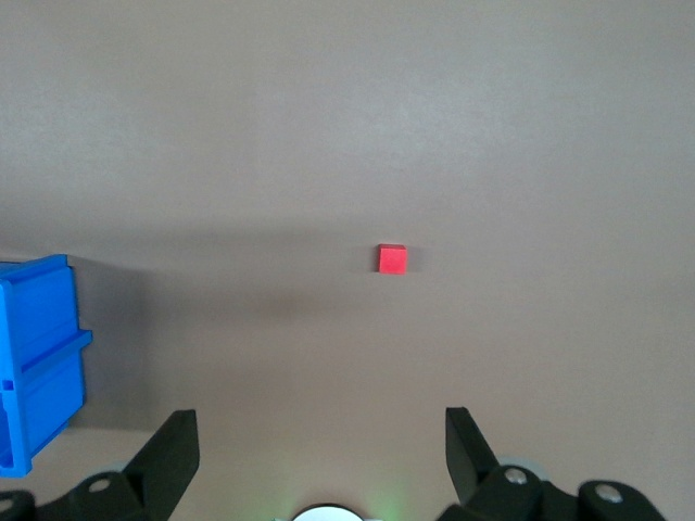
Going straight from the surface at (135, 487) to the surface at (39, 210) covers 0.625 m.
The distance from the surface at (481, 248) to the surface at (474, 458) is 0.515 m.
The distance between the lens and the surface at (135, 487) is 0.111 m.
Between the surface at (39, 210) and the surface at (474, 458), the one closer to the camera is the surface at (474, 458).
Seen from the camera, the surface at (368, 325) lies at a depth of 0.626 m.
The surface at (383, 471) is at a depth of 0.681 m.
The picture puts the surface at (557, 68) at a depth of 0.547 m.
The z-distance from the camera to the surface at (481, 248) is 0.600 m.
